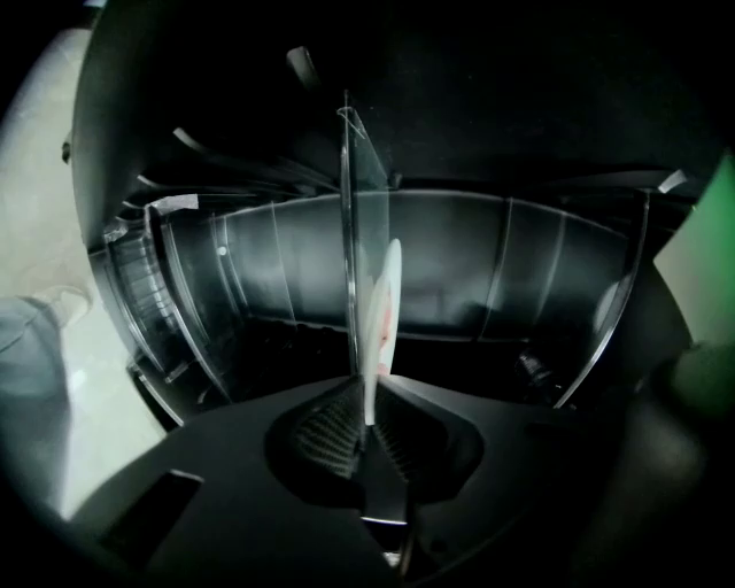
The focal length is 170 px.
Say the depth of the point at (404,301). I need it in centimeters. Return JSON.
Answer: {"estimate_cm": 33.6}
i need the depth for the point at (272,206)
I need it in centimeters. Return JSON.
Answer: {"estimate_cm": 29.8}
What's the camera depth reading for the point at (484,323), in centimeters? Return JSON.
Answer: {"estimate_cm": 31.8}
